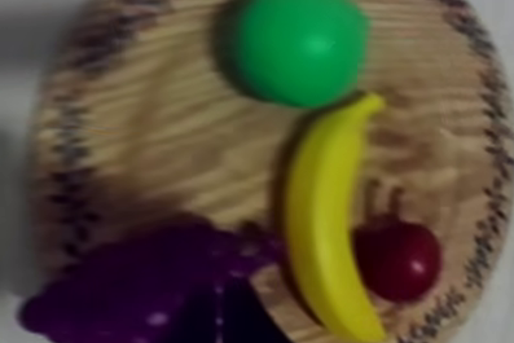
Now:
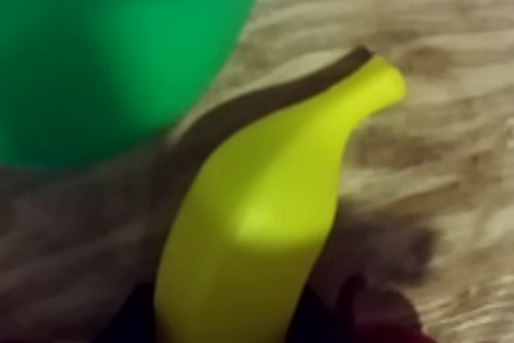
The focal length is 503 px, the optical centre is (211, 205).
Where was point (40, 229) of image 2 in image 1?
[238, 166]
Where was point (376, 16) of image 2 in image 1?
[380, 81]
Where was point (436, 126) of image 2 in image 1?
[404, 128]
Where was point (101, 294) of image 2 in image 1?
[262, 204]
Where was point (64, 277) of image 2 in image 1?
[244, 194]
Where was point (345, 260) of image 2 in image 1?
[370, 192]
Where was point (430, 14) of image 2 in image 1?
[400, 81]
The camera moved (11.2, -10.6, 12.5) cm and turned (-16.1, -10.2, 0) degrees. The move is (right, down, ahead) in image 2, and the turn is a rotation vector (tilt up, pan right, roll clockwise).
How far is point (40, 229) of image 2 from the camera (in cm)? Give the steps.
Match in image 1: (238, 166)
Lens distortion: too large to triangulate
Estimated depth: about 13.6 cm
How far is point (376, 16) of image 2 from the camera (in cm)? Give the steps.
Match in image 1: (380, 81)
Lens distortion: too large to triangulate
Estimated depth: about 11.3 cm
